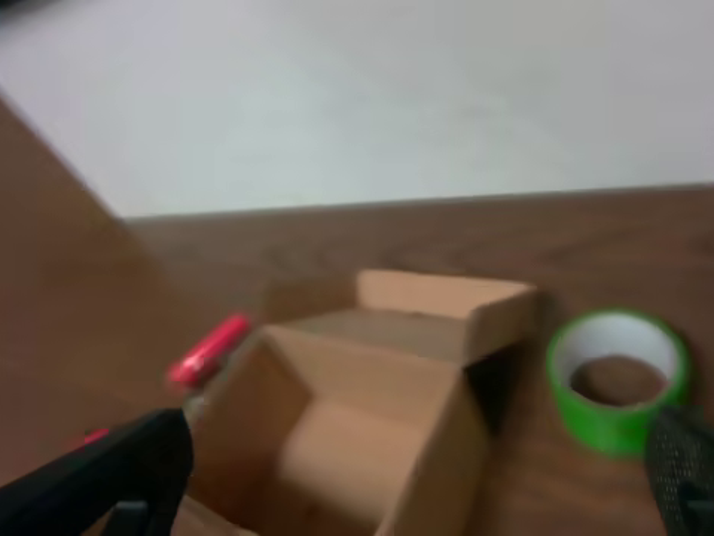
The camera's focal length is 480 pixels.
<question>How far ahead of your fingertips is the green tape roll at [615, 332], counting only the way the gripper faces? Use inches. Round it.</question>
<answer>Roughly 9 inches</answer>
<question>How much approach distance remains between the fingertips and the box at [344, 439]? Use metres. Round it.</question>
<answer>Roughly 0.25 metres</answer>
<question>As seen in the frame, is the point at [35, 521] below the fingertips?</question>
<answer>Yes</answer>
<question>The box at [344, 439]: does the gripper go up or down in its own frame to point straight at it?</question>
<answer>Down</answer>
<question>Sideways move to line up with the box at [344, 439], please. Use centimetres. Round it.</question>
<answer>Left by 6 centimetres</answer>
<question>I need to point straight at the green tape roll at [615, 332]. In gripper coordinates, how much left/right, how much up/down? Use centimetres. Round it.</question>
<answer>Right by 15 centimetres, then down by 13 centimetres</answer>
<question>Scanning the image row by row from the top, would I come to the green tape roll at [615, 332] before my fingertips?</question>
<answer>Yes</answer>
